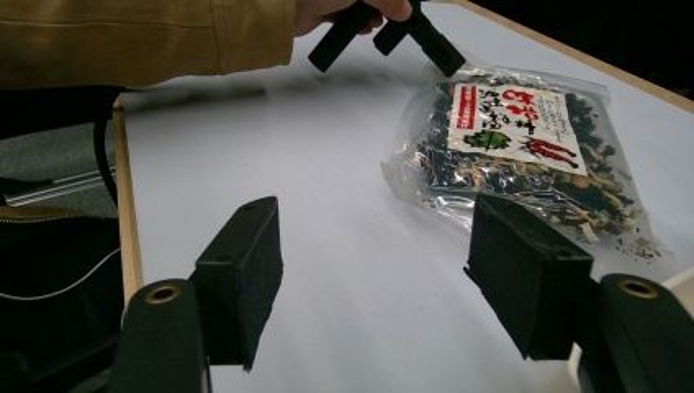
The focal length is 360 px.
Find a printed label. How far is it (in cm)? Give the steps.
Location: (509, 118)
Edge pixels: (452, 111), (574, 135)
Size in pixels = sqrt((574 - 452)^2 + (135 - 111)^2) = 124 px
Real size: about 10.1 cm
Distance = focal length * real size / size in pixels = 360 * 10.1 / 124 = 29.3 cm
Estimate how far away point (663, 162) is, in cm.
30.1
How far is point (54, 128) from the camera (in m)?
1.28
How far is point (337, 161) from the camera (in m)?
0.30
